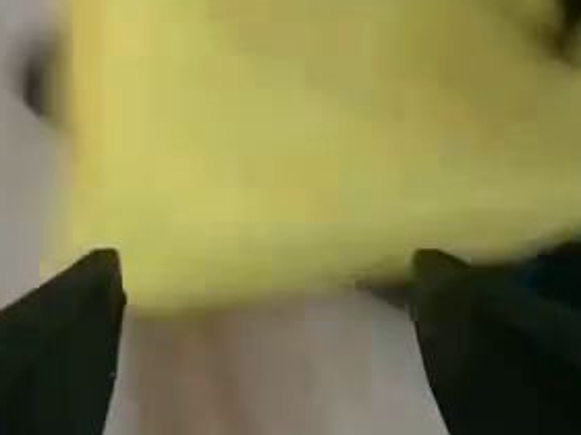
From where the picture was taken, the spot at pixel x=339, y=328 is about 7 inches away.
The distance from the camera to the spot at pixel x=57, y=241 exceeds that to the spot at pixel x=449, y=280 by 4 inches.
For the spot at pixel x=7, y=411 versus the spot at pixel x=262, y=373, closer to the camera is the spot at pixel x=7, y=411.
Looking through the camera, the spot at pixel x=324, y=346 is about 7 inches away.
